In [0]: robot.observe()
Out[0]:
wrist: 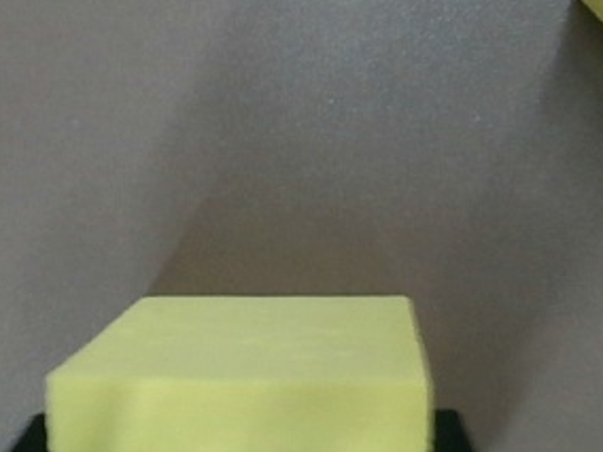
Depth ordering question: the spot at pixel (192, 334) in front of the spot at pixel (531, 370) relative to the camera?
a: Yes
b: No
a
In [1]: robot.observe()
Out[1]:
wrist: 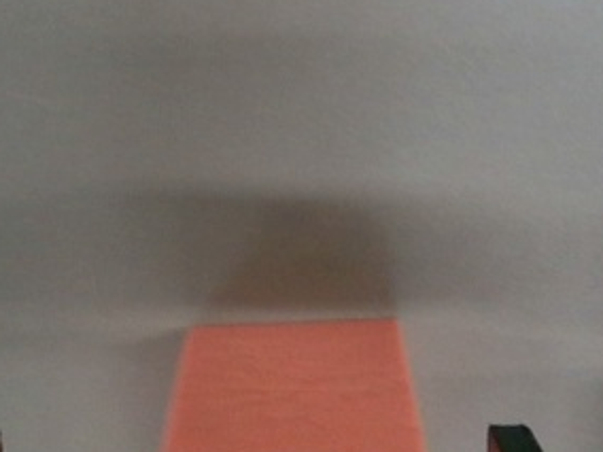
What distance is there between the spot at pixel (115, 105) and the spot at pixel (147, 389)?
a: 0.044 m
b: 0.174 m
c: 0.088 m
c
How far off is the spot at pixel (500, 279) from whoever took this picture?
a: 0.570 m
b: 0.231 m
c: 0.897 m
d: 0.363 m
b
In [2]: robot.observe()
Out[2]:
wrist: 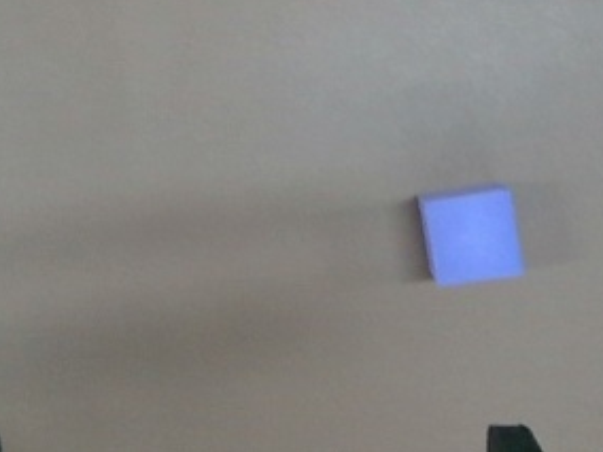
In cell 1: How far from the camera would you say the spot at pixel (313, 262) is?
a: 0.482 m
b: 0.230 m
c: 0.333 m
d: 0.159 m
b
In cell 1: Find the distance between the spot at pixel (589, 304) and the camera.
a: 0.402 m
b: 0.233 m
b
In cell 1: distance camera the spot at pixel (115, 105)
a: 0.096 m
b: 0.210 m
b
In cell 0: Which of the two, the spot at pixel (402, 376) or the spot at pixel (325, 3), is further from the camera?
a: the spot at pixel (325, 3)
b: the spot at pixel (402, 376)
a
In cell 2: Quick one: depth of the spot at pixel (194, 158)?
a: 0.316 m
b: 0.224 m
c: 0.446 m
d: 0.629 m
d
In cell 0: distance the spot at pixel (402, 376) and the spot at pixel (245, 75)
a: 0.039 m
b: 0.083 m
b
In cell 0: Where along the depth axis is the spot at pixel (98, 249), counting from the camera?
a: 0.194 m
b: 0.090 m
a
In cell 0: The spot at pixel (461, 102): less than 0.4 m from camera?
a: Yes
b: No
a
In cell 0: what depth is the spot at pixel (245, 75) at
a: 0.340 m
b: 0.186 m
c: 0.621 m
b
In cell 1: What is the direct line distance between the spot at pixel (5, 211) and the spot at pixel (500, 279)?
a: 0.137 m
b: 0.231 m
a
